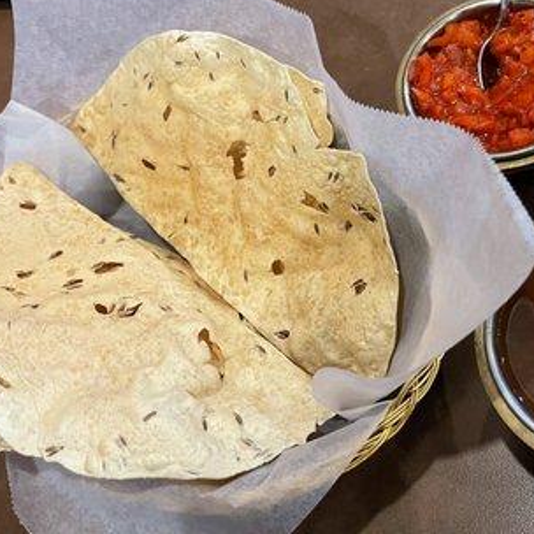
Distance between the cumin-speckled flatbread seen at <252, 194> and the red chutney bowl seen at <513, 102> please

0.122 meters

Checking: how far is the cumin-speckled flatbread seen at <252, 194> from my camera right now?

0.585 meters

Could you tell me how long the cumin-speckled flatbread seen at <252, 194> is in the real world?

0.159 meters

